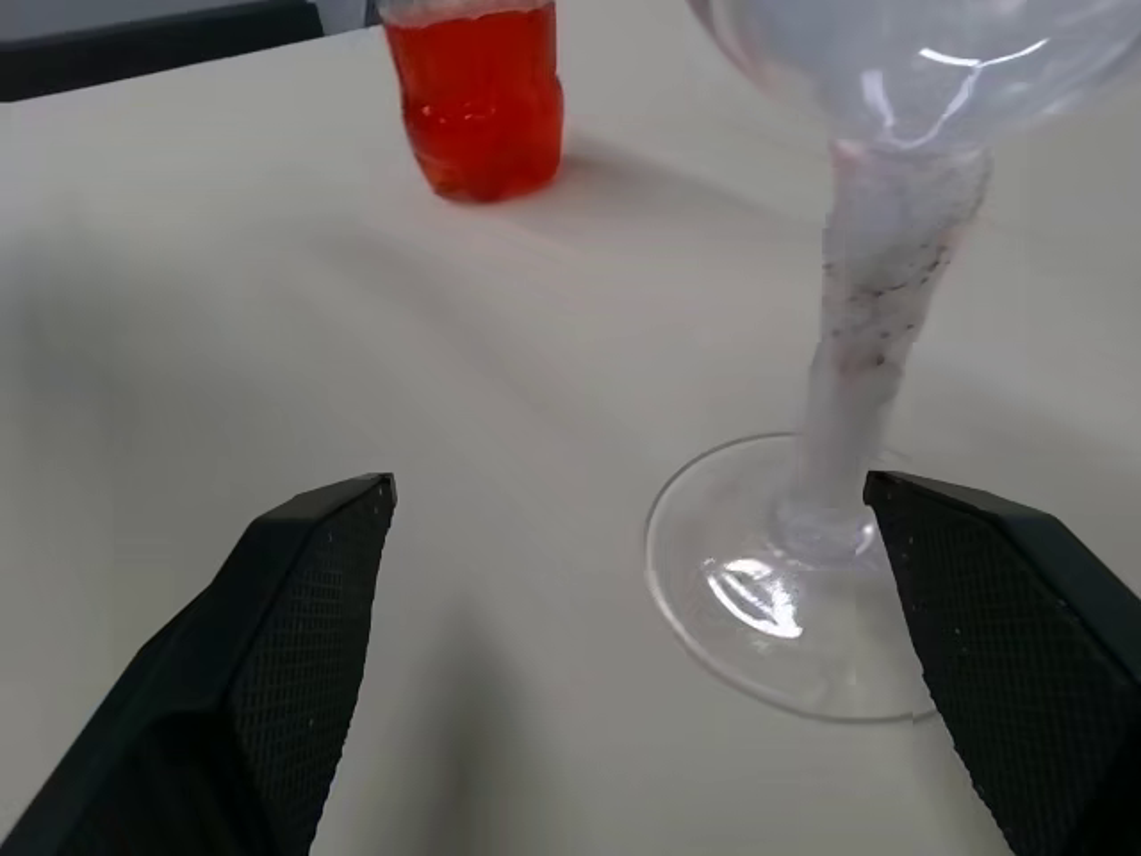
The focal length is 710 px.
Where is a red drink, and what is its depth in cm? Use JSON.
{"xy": [482, 88], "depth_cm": 26.3}
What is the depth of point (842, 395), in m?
0.108
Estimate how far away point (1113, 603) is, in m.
0.064
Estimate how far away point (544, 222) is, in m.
0.277
